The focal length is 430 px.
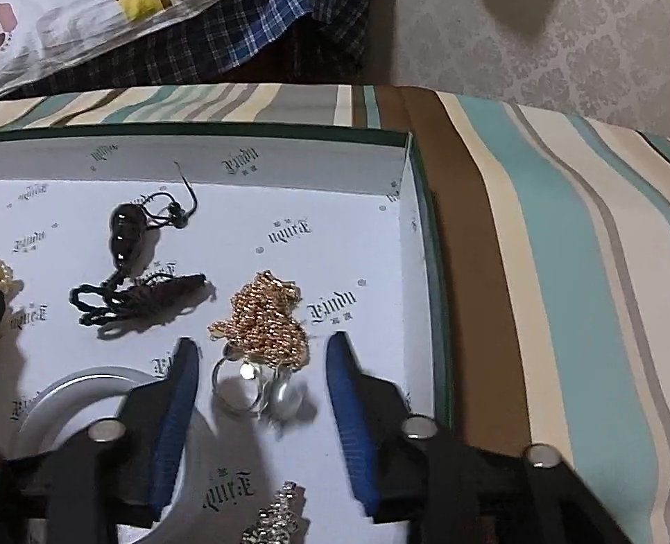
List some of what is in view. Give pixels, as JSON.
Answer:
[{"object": "gold chain", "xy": [265, 317]}, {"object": "clear ring", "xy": [239, 382]}]

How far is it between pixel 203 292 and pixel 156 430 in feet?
0.289

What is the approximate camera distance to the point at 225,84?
12.49 inches

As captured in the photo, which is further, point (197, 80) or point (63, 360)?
point (197, 80)

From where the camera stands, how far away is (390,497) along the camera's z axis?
6.6cm

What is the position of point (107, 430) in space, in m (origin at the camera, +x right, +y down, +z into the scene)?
(-0.043, 0.032, 0.070)

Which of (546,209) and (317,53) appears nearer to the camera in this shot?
(546,209)

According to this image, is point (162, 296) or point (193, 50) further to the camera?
point (193, 50)

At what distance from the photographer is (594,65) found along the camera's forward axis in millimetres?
526

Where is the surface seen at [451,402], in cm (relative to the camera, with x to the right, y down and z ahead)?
(3.2, 3.4, 10.7)

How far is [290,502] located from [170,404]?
0.050 metres

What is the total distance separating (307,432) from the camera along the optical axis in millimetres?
128

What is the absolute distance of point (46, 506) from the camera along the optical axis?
0.175 feet

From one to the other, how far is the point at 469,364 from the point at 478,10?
71.0 cm

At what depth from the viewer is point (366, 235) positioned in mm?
182

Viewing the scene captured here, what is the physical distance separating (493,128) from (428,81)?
2.013 feet

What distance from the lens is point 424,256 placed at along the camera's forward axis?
14.4 centimetres

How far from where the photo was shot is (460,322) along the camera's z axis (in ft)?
0.510
